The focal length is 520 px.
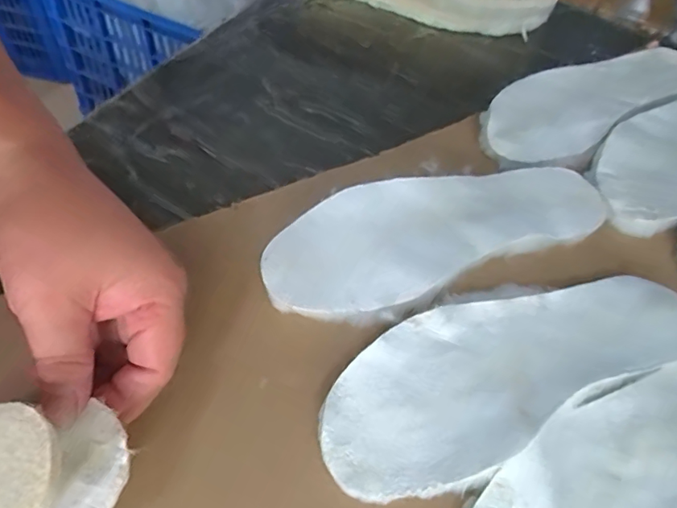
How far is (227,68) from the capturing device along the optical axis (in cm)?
45.3

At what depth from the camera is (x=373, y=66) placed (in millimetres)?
487

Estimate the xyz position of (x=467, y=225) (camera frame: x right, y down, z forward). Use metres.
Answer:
(0.088, -0.019, 0.352)

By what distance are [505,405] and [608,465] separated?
6.1cm

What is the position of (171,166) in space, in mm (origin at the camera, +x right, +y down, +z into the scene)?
(-123, -65, 381)

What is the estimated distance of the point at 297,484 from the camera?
0.265 metres

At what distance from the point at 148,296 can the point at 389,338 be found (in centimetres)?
13.1

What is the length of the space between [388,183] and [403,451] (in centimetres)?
18.3

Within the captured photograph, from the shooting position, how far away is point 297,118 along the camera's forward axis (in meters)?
0.432

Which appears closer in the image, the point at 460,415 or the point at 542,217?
the point at 460,415

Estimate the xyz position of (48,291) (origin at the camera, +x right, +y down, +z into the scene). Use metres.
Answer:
(-0.117, 0.015, 0.209)

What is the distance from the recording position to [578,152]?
0.418 metres

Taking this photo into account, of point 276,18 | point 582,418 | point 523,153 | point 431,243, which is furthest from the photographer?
point 276,18

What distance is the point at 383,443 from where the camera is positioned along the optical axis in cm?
26.0

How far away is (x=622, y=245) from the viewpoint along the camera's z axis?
378 millimetres

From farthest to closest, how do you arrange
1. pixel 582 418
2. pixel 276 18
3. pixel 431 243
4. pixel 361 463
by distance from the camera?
1. pixel 276 18
2. pixel 431 243
3. pixel 582 418
4. pixel 361 463

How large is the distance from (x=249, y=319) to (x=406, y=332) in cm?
9.4

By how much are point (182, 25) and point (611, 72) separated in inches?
25.56

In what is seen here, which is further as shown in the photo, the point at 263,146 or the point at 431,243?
the point at 263,146

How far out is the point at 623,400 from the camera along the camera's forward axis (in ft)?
0.947

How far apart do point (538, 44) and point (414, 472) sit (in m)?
0.469

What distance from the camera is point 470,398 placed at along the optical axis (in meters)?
0.277

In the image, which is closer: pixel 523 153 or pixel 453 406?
pixel 453 406
